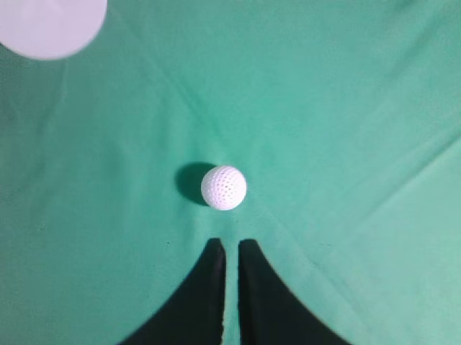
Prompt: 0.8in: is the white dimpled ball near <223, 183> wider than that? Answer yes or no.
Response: Yes.

